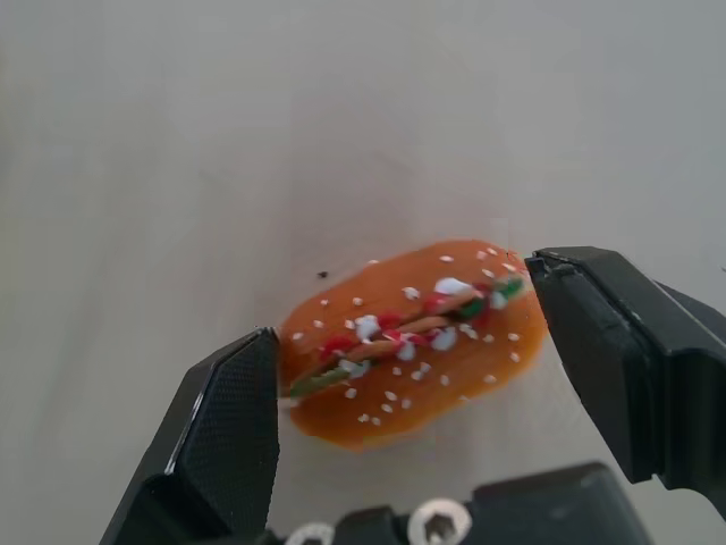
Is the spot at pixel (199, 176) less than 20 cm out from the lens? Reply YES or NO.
YES

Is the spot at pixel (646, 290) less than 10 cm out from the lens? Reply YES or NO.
YES

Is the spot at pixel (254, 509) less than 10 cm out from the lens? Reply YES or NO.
YES

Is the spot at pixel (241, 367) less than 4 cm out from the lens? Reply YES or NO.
NO

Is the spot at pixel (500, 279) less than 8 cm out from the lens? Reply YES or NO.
NO

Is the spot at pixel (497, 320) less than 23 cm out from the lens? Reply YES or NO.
YES

